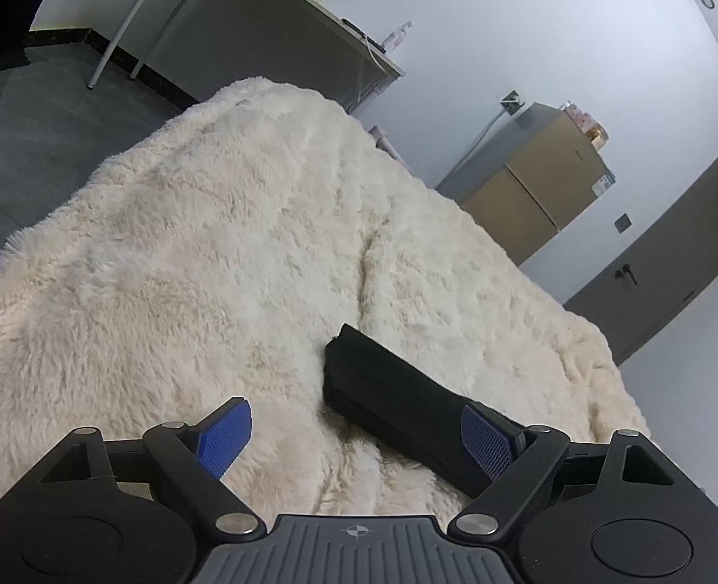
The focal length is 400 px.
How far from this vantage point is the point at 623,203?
1862mm

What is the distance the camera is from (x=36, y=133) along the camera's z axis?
0.890 meters

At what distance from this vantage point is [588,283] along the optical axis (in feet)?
6.951

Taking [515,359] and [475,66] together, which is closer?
[515,359]

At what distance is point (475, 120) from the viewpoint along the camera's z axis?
5.523 ft

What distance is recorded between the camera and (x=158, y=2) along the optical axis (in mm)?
1333

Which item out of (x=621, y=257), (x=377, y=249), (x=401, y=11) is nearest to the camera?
(x=377, y=249)

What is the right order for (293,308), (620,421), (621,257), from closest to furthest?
1. (293,308)
2. (620,421)
3. (621,257)

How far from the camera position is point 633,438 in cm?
8.0

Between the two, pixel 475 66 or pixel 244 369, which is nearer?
pixel 244 369

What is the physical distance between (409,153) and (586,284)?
1291mm

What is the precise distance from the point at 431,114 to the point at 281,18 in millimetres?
793

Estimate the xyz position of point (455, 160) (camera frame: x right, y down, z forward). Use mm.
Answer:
(445, -614, 1787)

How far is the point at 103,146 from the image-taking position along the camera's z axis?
1.101 meters

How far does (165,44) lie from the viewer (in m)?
1.452

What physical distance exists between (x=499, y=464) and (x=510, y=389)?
1.381 ft

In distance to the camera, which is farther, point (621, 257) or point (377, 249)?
point (621, 257)

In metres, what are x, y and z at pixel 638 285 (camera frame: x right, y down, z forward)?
(1.725, -0.065, 2.080)

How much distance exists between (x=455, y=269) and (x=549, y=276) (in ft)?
5.662

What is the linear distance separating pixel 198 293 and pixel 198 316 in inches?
0.67

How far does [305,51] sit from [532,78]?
1021 mm

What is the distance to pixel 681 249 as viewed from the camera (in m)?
1.951

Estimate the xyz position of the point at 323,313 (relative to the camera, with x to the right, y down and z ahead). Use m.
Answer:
(-0.029, 0.017, 0.326)
